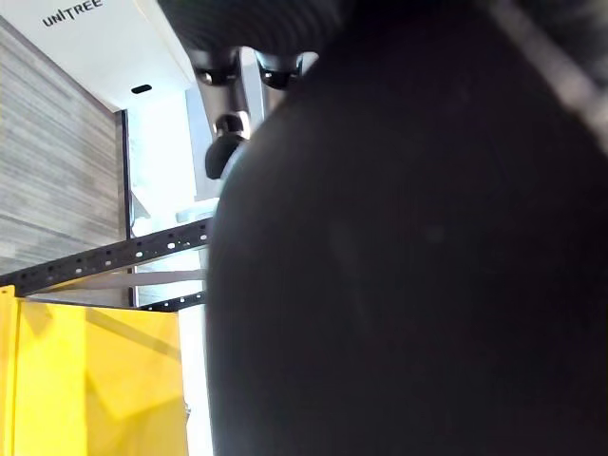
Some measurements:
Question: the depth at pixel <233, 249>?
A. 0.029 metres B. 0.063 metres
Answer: B

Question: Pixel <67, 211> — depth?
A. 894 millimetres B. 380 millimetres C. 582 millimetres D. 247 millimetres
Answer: A

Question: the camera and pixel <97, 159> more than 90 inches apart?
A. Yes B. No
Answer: B

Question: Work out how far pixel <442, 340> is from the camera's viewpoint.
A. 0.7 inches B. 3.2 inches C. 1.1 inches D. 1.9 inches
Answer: D

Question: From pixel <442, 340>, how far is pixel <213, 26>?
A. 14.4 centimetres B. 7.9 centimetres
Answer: B

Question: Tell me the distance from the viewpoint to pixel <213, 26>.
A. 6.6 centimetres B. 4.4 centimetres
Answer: A

